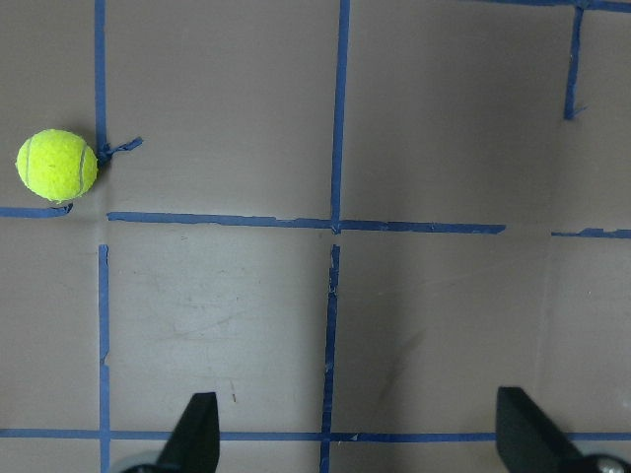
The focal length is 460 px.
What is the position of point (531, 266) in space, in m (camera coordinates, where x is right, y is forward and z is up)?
(0.233, 0.501, -0.034)

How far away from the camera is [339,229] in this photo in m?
0.484

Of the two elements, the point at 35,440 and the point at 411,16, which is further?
the point at 35,440

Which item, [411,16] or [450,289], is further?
[450,289]

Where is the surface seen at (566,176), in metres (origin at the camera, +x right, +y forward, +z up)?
(0.266, 0.491, 0.063)

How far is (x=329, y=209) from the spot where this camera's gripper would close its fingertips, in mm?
332

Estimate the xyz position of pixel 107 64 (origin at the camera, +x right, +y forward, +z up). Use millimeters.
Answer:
(-210, 450, 169)

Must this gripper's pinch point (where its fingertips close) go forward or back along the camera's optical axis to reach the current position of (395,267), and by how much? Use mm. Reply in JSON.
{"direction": "forward", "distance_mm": 332}

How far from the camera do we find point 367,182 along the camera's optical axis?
47.9cm

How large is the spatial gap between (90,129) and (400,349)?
1.305 feet

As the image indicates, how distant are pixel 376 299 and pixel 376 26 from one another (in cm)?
28.3

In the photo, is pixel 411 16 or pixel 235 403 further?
pixel 235 403

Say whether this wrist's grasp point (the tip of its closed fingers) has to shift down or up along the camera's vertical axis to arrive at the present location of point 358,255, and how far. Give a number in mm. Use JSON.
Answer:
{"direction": "up", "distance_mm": 37}

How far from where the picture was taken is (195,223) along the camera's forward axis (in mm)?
474

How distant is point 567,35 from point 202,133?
15.42 inches

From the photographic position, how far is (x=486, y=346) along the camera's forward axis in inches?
20.04

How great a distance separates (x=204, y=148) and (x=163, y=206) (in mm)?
74

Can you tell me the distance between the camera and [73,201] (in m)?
0.463

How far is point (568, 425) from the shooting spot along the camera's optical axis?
527 mm

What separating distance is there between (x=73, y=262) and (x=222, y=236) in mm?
155

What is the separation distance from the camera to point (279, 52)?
459 mm

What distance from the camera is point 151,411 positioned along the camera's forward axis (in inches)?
19.49

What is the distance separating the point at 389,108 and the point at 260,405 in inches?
13.70

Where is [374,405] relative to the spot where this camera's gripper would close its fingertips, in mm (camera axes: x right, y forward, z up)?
(49, 349, -132)

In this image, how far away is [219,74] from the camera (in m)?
0.458
